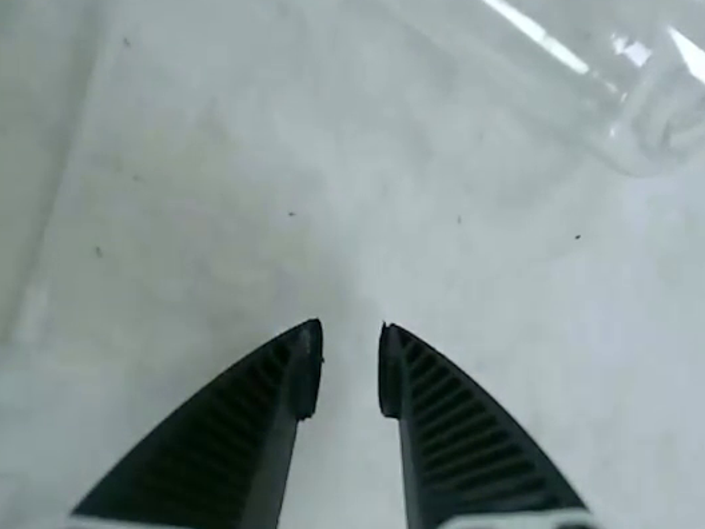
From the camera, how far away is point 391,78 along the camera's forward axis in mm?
142

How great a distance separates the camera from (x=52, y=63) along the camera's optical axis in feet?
0.434

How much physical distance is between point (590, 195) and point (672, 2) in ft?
0.169

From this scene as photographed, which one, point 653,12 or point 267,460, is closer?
point 267,460

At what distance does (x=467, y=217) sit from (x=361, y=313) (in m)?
0.035

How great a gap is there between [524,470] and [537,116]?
89 mm

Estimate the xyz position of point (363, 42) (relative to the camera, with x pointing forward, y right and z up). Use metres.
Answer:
(0.140, 0.003, 0.051)

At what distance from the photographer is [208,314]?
14.1cm

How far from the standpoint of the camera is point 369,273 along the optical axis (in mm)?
144

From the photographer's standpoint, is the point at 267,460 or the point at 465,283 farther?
the point at 465,283

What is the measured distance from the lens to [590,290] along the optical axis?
151 millimetres

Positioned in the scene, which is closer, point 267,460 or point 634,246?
point 267,460

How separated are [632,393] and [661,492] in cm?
2.9

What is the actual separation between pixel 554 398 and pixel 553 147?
6.3cm

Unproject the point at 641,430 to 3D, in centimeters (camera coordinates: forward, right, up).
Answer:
(15.6, 7.6, -4.4)

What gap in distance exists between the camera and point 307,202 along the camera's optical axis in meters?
0.141

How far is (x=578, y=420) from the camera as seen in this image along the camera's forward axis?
0.504 ft

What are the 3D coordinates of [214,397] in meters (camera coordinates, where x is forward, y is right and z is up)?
(0.110, -0.025, -0.024)

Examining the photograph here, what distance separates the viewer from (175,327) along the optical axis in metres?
0.140

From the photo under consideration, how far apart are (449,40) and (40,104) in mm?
92

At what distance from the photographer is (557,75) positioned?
14.7cm
